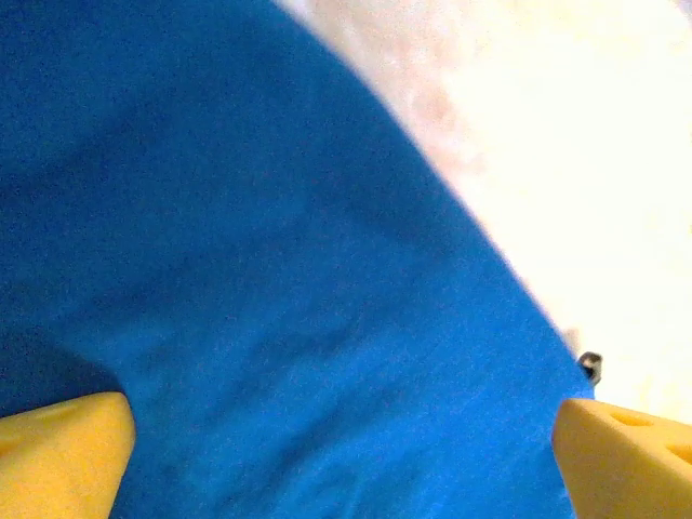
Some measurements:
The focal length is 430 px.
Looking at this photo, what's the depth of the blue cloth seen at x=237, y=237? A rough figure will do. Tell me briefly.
Somewhere near 10 cm.

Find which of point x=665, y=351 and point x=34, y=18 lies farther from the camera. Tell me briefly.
Point x=665, y=351, by depth.

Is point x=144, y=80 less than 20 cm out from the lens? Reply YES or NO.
YES.

